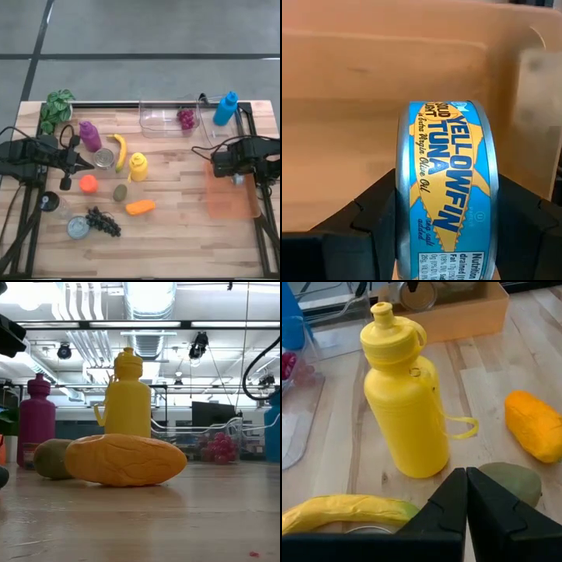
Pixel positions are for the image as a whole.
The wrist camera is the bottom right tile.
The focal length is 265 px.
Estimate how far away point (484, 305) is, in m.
0.488
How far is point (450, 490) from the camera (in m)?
0.082
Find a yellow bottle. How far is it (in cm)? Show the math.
Position in the image: (403, 404)
Endpoints: (365, 395), (438, 383)
Span in pixels = sqrt((438 - 365)^2 + (395 - 383)^2) = 74 px
Real span ≈ 6.8 cm
Distance from the camera = focal length * real span / span in pixels = 265 * 6.8 / 74 = 24.4 cm
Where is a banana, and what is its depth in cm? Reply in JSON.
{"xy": [334, 510], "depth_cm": 27.3}
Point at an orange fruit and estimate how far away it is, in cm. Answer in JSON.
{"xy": [537, 428], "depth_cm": 30.1}
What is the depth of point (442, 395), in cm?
42.5
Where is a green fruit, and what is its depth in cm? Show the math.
Position in the image: (513, 481)
Endpoints: (495, 462), (542, 496)
Span in pixels = sqrt((542 - 495)^2 + (496 - 462)^2) = 58 px
Real span ≈ 5.7 cm
Distance from the camera = focal length * real span / span in pixels = 265 * 5.7 / 58 = 26.0 cm
